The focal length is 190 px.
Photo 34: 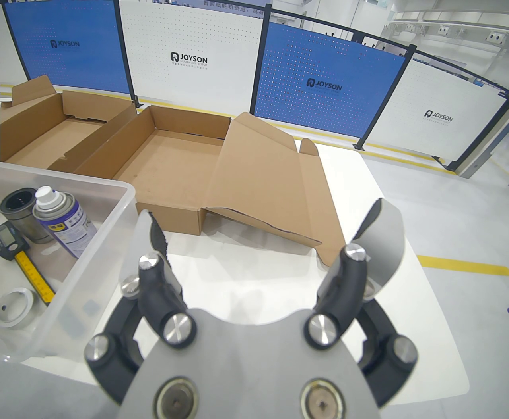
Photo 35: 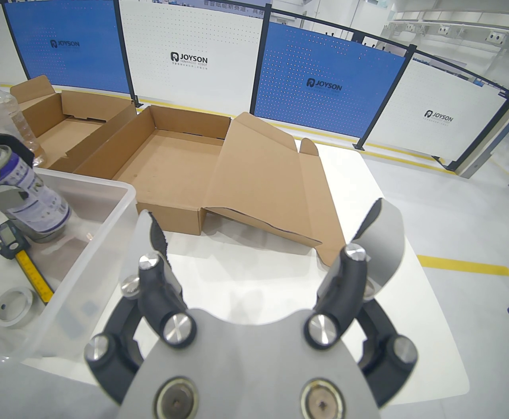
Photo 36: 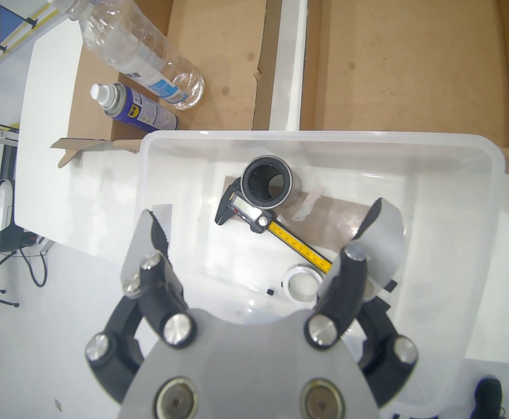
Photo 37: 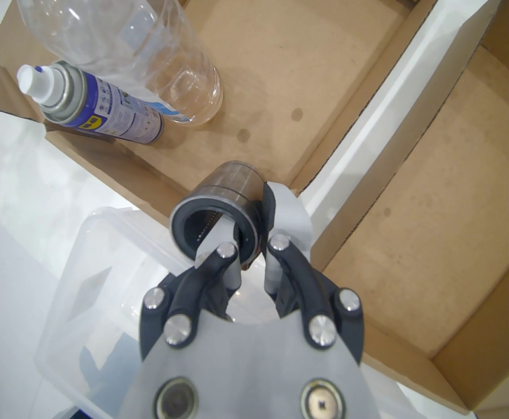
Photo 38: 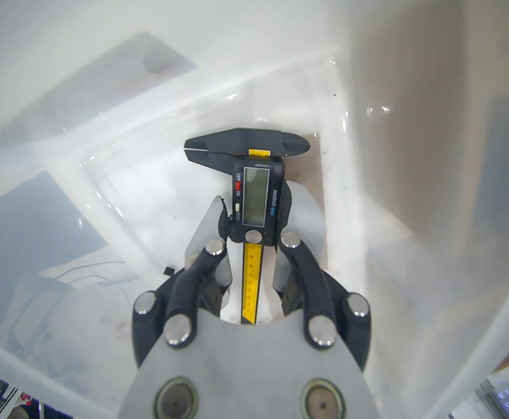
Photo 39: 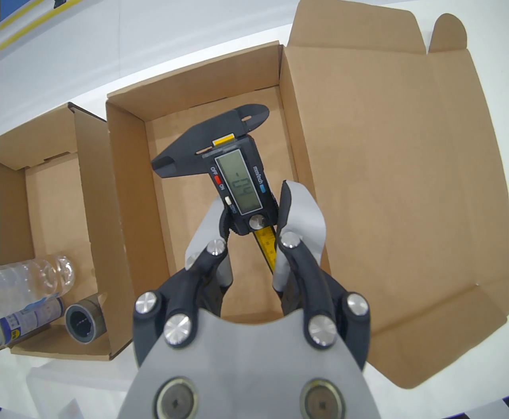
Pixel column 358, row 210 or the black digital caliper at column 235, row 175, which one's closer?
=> black digital caliper at column 235, row 175
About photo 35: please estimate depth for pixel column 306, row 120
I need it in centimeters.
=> 239.0
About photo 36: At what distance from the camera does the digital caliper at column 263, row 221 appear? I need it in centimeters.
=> 23.7
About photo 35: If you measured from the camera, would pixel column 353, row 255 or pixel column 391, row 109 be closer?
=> pixel column 353, row 255
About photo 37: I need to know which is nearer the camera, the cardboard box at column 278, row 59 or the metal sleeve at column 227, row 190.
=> metal sleeve
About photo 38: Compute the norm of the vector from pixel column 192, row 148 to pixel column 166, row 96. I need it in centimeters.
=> 3.2
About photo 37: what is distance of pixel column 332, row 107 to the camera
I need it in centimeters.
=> 18.2
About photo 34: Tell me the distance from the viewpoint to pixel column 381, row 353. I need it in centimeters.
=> 6.3
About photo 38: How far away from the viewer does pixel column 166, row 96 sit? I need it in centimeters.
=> 10.2
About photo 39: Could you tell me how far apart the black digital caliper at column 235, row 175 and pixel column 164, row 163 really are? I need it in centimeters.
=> 4.5
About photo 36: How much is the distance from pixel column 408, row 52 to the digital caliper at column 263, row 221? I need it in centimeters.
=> 25.5
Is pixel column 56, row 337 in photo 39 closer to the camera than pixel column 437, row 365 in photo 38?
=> No.
